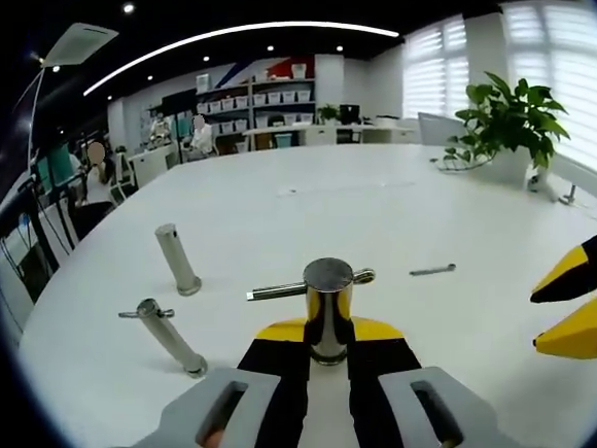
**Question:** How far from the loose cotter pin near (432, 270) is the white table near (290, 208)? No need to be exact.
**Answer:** Approx. 8 inches

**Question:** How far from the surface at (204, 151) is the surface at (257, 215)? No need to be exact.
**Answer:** Approx. 150 inches

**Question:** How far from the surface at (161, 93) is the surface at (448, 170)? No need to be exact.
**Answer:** Approx. 241 inches

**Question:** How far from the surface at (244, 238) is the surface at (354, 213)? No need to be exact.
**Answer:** Approx. 6 inches

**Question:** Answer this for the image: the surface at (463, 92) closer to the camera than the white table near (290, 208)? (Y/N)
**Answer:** N

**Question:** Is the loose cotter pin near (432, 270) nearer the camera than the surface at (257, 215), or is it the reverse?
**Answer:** The loose cotter pin near (432, 270)

